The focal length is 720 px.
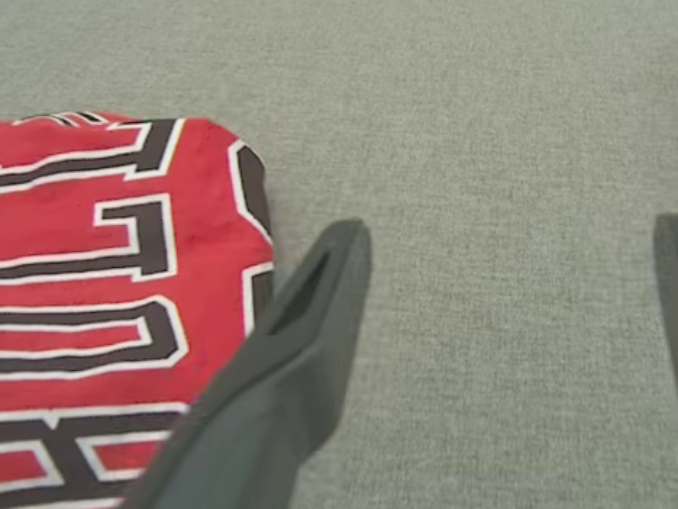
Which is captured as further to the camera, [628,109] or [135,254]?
[628,109]

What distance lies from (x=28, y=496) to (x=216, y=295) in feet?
0.206

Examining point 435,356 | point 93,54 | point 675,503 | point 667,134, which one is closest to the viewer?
point 675,503

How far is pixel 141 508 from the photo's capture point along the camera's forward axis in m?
0.070

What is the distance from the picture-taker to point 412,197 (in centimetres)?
26.7

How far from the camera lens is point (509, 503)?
18.9 centimetres

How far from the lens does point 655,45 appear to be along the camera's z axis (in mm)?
342

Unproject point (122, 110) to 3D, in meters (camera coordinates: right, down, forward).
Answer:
(-0.089, -0.061, 0.322)

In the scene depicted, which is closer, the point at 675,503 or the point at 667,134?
the point at 675,503

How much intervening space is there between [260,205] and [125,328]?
2.25 inches

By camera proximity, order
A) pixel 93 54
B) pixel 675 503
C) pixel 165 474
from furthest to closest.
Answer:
pixel 93 54
pixel 675 503
pixel 165 474

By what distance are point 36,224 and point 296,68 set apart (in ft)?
0.496

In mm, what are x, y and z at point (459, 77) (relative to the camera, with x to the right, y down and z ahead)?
(57, -82, 326)

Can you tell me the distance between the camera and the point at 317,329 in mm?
89

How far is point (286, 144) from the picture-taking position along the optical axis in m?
0.297

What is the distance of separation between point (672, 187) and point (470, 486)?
143mm

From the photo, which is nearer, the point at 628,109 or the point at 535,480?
the point at 535,480

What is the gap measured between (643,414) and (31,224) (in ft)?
0.608

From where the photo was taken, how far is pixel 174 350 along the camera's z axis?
198 mm

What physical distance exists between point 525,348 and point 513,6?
0.244 m

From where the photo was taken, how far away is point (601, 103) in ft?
0.992

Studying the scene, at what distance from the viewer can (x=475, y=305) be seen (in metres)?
0.230

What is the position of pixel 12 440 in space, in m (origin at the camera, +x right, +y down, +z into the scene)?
(-0.073, 0.042, 0.185)
